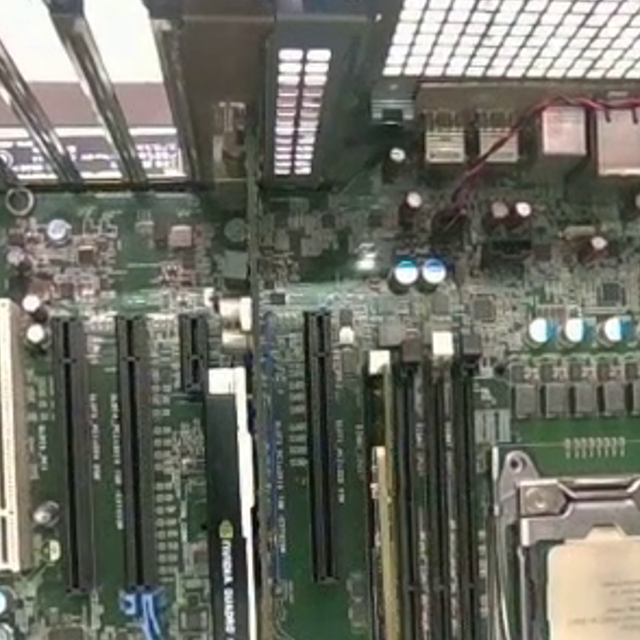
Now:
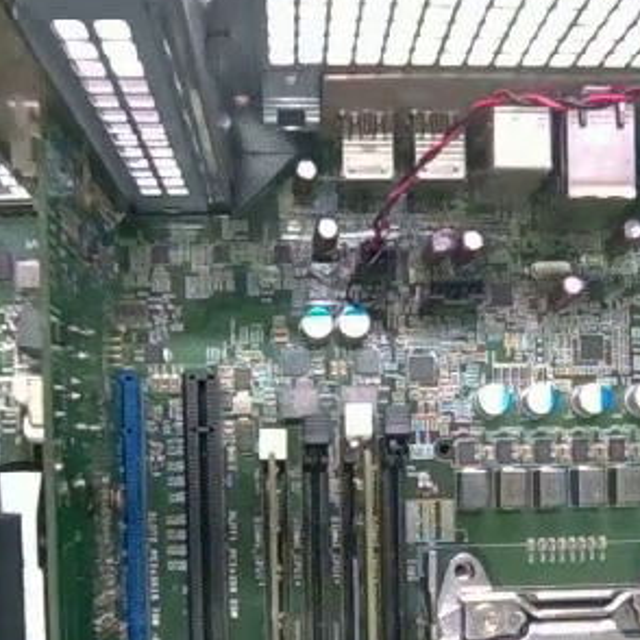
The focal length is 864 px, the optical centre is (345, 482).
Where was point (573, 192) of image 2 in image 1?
[601, 172]
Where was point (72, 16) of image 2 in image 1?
[298, 46]
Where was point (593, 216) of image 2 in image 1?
[611, 191]
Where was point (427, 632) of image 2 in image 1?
[491, 512]
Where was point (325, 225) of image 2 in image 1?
[412, 197]
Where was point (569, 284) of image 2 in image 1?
[596, 242]
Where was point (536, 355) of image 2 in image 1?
[569, 299]
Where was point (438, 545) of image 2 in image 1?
[498, 444]
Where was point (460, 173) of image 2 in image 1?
[514, 157]
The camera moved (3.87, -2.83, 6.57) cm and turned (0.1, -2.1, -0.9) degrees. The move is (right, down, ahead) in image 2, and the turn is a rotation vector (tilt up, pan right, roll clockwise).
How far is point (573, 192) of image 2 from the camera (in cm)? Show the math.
In image 1: (601, 172)
Lens distortion: small
With the camera's turn undone = (601, 172) rotated by (-0.1, 2.1, 0.9) degrees = (641, 174)
Parallax in x = 641 - 573 = 68 px
Pixels from centre = 641 - 345 = 296 px
Depth = (focal length × move right - pixels from centre × move ahead) / parallax = (864 × 3.87 - 296 × 6.57) / 68 = (3343.68 - 1944.72) / 68 = 1398.96 / 68 = 20.6 cm
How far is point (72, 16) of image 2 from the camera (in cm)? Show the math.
In image 1: (298, 46)
Lens distortion: too large to triangulate
Depth by eye ≈ 12.7 cm
